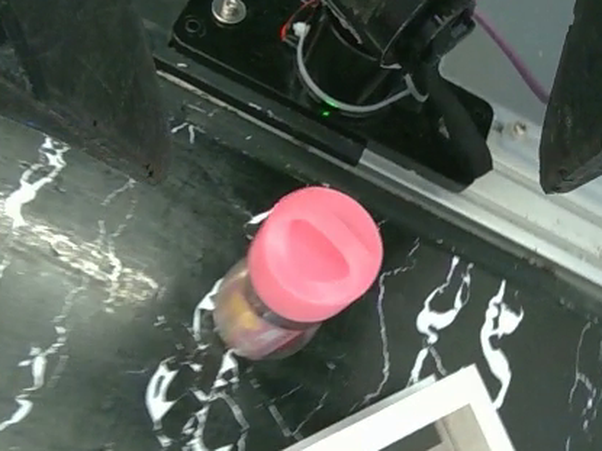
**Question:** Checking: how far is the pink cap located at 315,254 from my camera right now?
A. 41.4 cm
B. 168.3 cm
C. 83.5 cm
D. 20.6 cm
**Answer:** D

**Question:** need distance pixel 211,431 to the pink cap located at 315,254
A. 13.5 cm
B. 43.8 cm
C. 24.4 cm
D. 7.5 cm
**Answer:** A

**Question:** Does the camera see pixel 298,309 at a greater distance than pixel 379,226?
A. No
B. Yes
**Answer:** A

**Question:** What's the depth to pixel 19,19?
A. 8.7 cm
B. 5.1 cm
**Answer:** A

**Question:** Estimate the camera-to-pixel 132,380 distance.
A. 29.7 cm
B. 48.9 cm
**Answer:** A

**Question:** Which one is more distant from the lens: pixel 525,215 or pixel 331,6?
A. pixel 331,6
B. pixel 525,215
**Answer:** B

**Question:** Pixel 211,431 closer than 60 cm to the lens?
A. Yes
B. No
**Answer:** A

